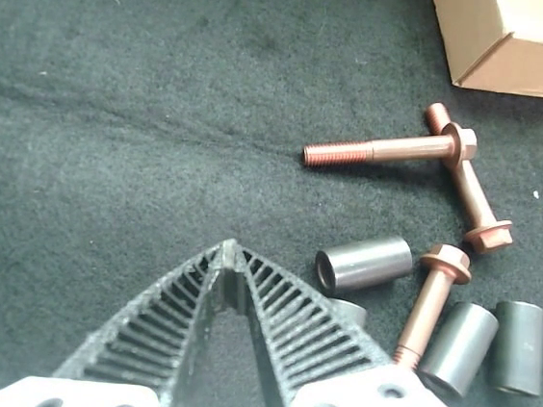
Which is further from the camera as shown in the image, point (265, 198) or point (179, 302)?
point (265, 198)

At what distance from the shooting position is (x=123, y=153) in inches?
6.63

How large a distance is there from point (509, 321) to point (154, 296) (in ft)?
0.48

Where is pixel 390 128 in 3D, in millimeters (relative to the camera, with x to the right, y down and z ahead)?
(56, -35, 204)

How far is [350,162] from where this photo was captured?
0.613 feet

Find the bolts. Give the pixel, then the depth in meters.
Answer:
[386,148], 0.185 meters

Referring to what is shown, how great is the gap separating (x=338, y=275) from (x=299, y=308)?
0.189 feet

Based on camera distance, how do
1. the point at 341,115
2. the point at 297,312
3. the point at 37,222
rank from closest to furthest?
1. the point at 297,312
2. the point at 37,222
3. the point at 341,115

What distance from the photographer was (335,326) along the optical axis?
98mm

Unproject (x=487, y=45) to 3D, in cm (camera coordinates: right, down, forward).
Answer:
(9.9, -7.2, 20.0)

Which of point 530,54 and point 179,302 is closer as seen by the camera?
point 179,302

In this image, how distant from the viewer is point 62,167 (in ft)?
0.53

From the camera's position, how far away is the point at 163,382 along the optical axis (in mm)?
84

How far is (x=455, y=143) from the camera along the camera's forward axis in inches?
7.35

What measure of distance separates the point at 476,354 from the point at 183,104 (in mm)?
150

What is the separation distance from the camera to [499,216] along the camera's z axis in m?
0.20

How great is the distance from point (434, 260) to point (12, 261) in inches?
6.04

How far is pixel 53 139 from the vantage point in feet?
0.54
